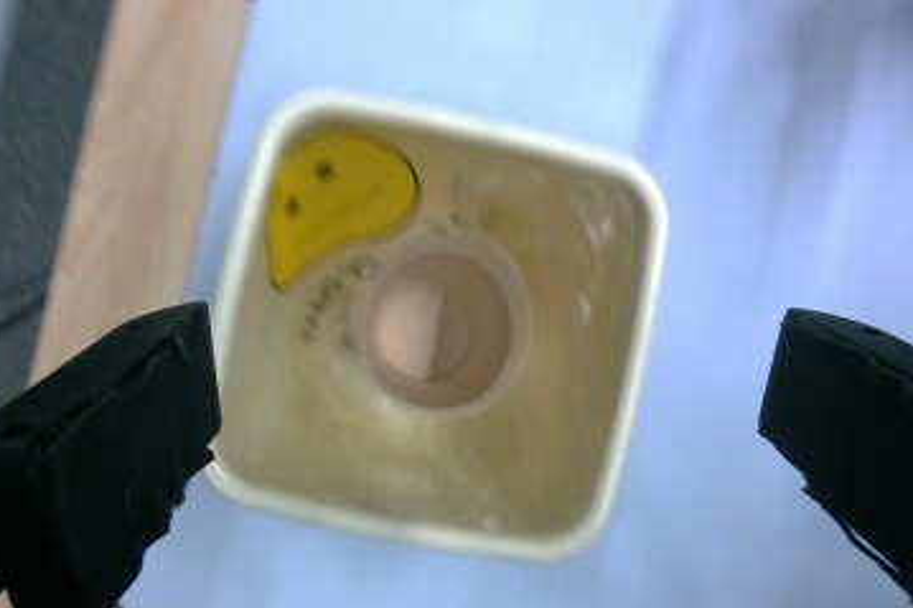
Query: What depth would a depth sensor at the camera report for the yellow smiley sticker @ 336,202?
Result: 24.7 centimeters
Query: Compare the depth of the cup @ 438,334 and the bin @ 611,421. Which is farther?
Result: The cup
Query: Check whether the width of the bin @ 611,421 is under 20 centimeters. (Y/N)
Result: Y
